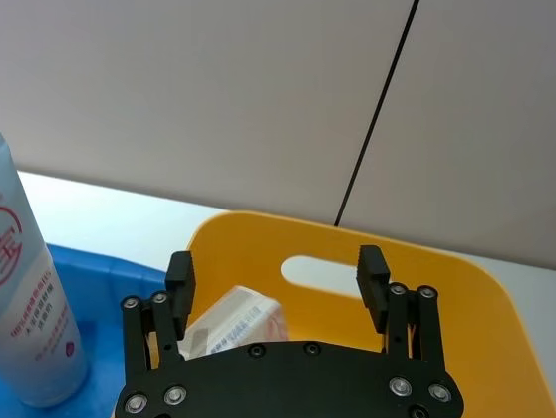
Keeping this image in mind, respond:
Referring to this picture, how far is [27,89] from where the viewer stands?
346mm

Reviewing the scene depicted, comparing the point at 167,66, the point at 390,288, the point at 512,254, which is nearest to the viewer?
the point at 390,288

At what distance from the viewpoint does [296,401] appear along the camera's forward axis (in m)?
0.101

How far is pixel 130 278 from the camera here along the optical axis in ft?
0.780

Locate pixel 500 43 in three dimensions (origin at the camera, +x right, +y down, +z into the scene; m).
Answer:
(0.159, -0.118, 0.286)

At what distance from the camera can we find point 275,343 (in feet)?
0.386

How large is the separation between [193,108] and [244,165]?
7.3cm

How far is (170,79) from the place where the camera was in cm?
32.8

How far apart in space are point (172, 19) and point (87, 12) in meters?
0.068

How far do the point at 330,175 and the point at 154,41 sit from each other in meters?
0.193

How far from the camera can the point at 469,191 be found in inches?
14.90

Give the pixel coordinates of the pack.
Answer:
[237, 321]

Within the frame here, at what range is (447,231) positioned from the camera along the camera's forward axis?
0.418 meters

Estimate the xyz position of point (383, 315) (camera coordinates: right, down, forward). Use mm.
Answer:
(40, 41, 150)

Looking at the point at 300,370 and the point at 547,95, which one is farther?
the point at 547,95

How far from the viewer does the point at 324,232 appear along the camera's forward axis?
0.791ft

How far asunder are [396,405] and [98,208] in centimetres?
36.6

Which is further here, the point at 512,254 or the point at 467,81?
the point at 512,254
